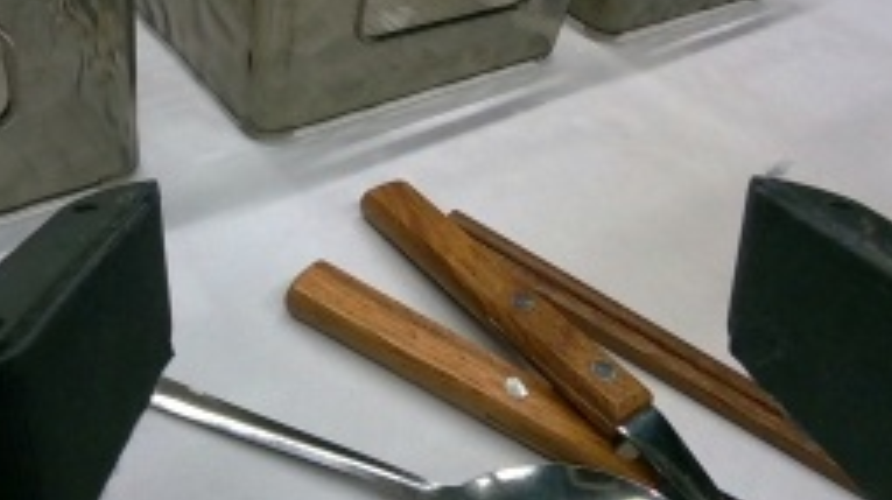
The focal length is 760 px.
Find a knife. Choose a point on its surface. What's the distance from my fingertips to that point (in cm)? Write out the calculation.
Where the fingertips would meet: at (455, 218), depth ≈ 11.4 cm
Knife: at (491, 288), depth ≈ 19.6 cm
Ahead = object depth - fingertip depth = 19.6 - 11.4 = 8.2 cm
Right of the fingertips ≈ 1.6 cm
Down from the fingertips ≈ 2.3 cm
Straight-line distance = √(ahead² + right² + down²) = √(8.2² + 1.6² + 2.3²) = 8.7 cm
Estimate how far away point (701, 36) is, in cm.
37.5
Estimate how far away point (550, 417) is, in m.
0.174
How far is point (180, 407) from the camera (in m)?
0.171
